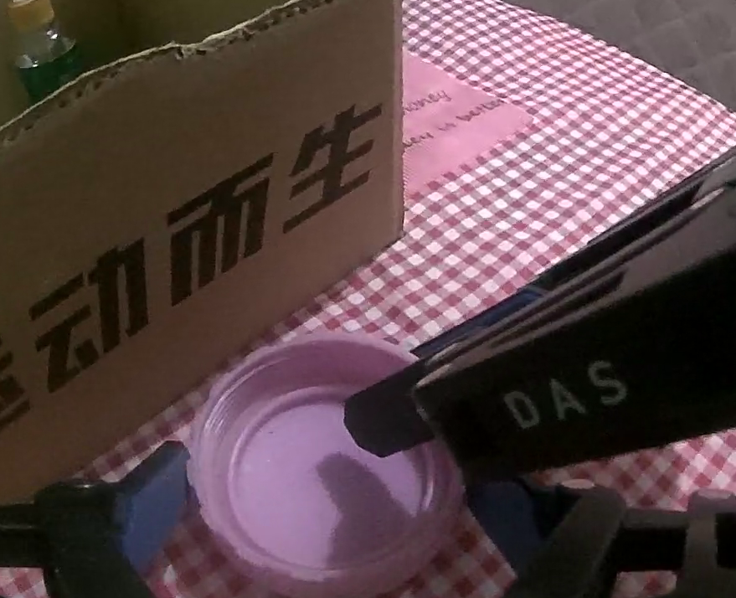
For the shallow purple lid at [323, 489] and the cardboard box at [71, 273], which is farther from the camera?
the shallow purple lid
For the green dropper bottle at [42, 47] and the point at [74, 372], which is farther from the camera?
the green dropper bottle at [42, 47]
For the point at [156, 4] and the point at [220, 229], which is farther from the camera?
the point at [156, 4]
